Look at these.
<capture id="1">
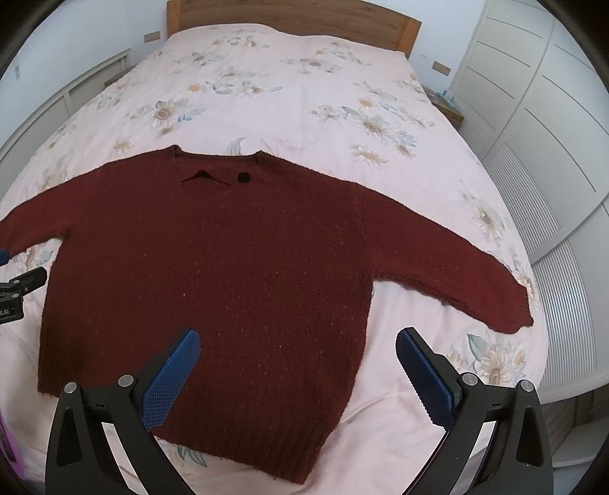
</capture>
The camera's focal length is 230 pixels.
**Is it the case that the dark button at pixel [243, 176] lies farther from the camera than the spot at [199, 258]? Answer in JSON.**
{"estimate": true}

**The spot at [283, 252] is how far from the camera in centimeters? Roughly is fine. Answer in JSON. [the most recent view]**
{"estimate_cm": 30}

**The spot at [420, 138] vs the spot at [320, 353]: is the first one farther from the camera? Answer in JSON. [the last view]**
{"estimate": true}

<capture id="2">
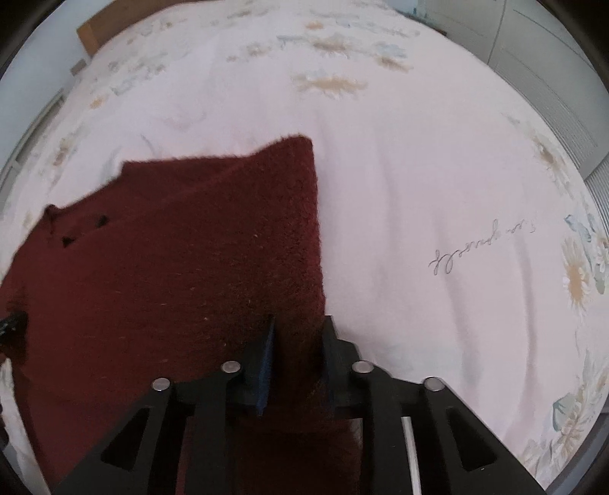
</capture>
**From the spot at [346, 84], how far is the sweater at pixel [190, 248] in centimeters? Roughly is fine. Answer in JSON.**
{"estimate_cm": 23}

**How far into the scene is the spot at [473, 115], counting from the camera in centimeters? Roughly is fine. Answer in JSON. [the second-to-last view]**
{"estimate_cm": 112}

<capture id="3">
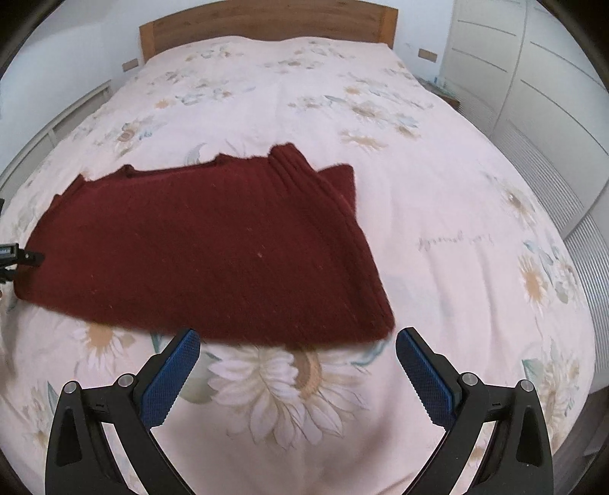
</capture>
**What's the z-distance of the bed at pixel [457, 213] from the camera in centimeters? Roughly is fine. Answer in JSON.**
{"estimate_cm": 27}

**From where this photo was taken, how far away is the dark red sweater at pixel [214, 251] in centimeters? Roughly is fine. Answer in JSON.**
{"estimate_cm": 20}

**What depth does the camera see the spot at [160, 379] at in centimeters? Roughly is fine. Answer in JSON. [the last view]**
{"estimate_cm": 7}

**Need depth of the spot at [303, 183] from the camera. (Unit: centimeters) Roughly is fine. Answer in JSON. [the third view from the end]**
{"estimate_cm": 36}

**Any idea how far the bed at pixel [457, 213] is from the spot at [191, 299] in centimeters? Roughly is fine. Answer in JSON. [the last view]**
{"estimate_cm": 33}

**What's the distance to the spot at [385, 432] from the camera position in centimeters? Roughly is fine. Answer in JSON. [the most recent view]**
{"estimate_cm": 14}

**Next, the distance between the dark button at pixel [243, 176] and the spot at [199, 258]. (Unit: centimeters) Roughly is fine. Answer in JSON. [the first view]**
{"estimate_cm": 16}

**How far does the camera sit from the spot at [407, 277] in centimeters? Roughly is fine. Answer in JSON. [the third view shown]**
{"estimate_cm": 21}

